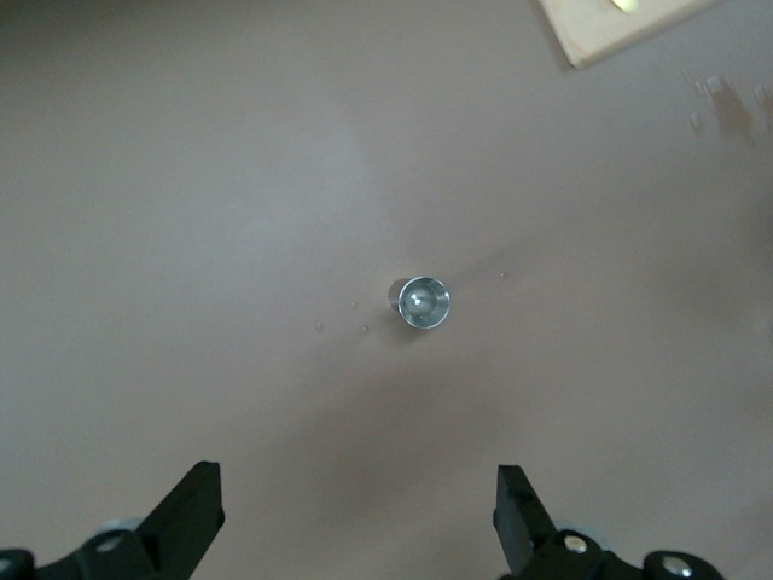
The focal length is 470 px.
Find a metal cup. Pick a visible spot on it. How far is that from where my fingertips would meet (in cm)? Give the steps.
Where the fingertips would meet: pixel (361, 472), depth ~ 16.4 cm
Metal cup: pixel (419, 299), depth ~ 54.5 cm
Ahead = object depth - fingertip depth = 54.5 - 16.4 = 38.1 cm
Right of the fingertips ~ 4.4 cm
Down from the fingertips ~ -5.8 cm
Distance = sqrt(ahead**2 + right**2 + down**2) = sqrt(38.1**2 + 4.4**2 + (-5.8)**2) = 38.8 cm
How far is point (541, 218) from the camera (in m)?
0.56
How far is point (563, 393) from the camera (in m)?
0.58
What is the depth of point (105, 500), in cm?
50.3
